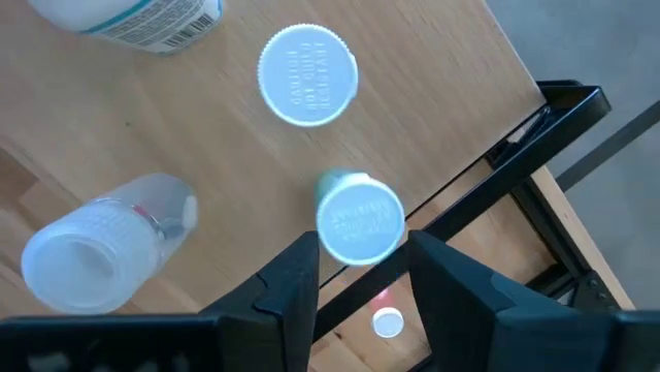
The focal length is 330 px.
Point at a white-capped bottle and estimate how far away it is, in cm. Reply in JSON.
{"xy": [306, 74], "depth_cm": 8.8}
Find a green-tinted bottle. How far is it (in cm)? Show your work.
Pixel: (360, 219)
Endpoints: (316, 218), (404, 218)
Span in the image = 404 - 316 = 88 px
Actual span: about 2.7 cm
Distance from the camera = focal length * actual span / span in the image = 330 * 2.7 / 88 = 10.1 cm
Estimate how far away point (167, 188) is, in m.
0.141
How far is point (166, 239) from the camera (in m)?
0.121
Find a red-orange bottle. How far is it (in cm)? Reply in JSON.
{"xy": [389, 322], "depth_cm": 28.9}
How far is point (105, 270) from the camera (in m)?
0.098
